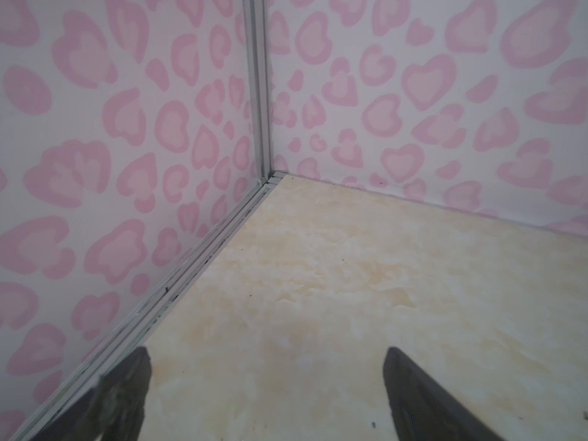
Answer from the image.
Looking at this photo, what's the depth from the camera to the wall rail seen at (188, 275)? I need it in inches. 15.4 in
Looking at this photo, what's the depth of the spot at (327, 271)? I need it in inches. 14.7 in
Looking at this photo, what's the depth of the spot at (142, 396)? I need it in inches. 3.3 in
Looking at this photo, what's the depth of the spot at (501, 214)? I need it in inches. 19.3 in
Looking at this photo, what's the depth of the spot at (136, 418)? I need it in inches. 3.1 in
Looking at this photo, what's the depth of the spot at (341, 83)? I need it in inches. 18.6 in
